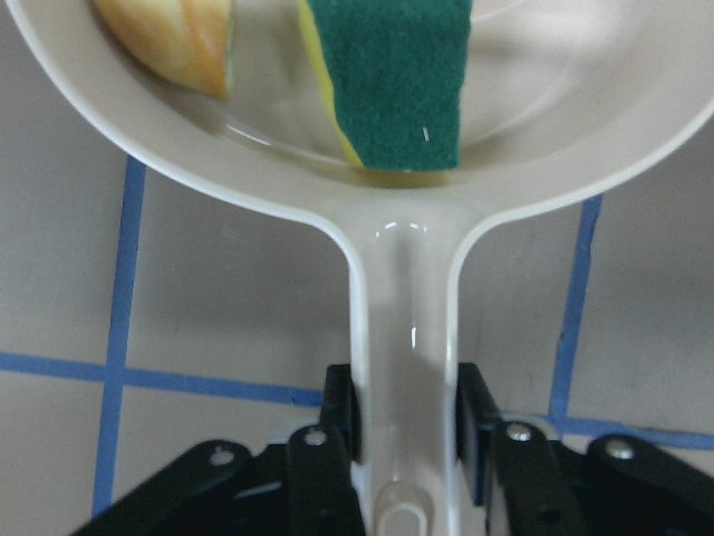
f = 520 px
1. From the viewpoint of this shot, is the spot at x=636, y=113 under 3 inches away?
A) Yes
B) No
B) No
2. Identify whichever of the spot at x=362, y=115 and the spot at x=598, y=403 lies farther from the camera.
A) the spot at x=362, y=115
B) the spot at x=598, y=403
B) the spot at x=598, y=403
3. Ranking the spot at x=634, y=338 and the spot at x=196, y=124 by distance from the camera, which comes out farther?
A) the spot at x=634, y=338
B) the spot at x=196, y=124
A) the spot at x=634, y=338
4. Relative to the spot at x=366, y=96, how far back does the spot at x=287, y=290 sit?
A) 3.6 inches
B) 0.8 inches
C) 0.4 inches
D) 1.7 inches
A) 3.6 inches
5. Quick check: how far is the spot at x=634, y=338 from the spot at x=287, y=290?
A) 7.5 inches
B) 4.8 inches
A) 7.5 inches
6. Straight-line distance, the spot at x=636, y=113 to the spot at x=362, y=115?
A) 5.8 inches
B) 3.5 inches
B) 3.5 inches
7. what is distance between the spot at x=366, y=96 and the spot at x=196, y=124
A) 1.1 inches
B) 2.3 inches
B) 2.3 inches
